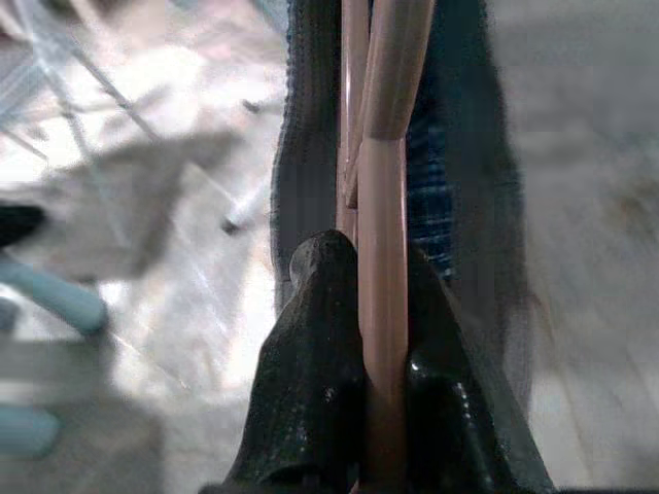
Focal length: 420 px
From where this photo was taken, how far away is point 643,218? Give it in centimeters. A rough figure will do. 86cm
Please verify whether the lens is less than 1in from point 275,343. No
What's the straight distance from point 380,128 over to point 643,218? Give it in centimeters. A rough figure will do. 103cm
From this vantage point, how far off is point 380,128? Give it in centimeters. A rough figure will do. 6cm
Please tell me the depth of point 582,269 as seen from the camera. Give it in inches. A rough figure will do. 33in
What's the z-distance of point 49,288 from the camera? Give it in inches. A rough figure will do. 33in
